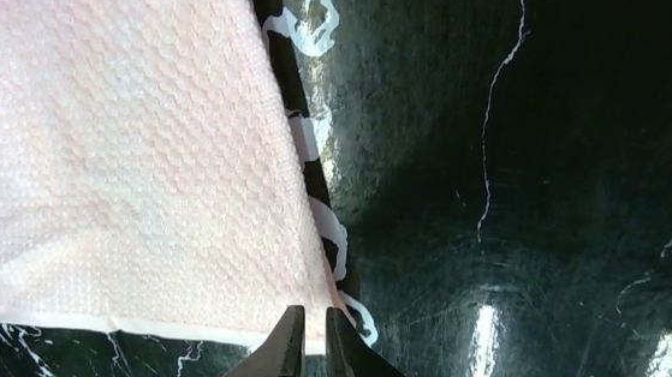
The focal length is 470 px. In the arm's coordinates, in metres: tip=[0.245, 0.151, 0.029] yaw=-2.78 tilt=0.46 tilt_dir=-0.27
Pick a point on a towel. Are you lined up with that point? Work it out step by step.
Towel: pixel (118, 185)
Where the gripper would land: (330, 292)
Offset right in the picture ≈ -0.081 m
Offset up in the picture ≈ 0.027 m
Picture right, in the arm's axes = (cos(yaw), sin(yaw)) = (cos(-2.78), sin(-2.78)) = (-0.935, -0.354)
Picture up, in the arm's axes = (-sin(yaw), cos(yaw)) = (0.354, -0.935)
Move = offset right * picture right + offset up * picture up = -0.081 * (-0.935, -0.354) + 0.027 * (0.354, -0.935) = (0.085, 0.003) m
Goal = tip + move = (0.245, 0.151) + (0.085, 0.003) = (0.330, 0.154) m
Length of the move = sqrt(0.085^2 + 0.003^2) = 0.085 m
Lined up (within 0.02 m)? 0.085 >= 0.02, so no
